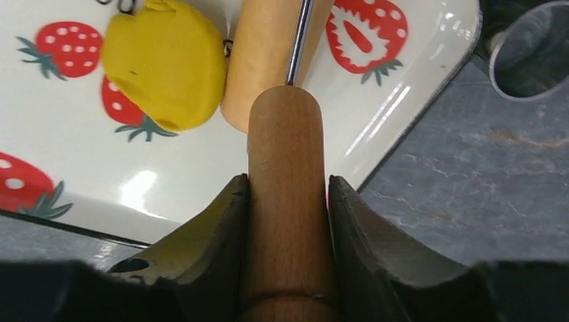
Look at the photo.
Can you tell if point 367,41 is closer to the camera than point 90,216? Yes
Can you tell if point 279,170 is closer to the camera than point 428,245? Yes
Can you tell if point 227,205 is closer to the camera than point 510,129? Yes
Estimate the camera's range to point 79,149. 0.268 m
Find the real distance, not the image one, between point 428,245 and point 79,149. 0.292 m
